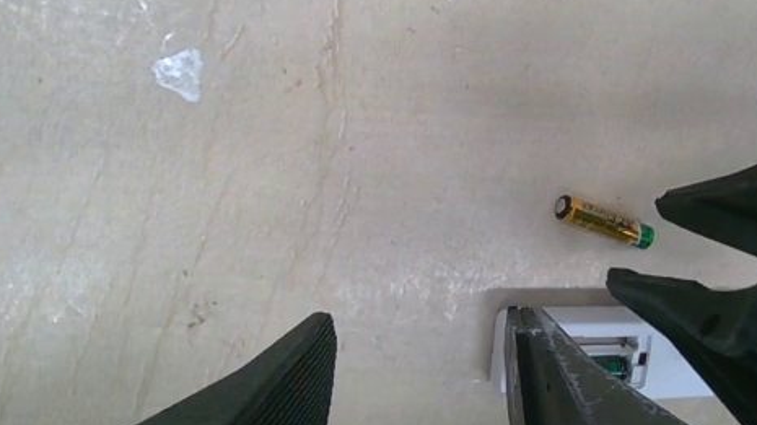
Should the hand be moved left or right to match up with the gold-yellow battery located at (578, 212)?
Right

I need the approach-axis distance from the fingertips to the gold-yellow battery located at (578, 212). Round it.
0.10 meters

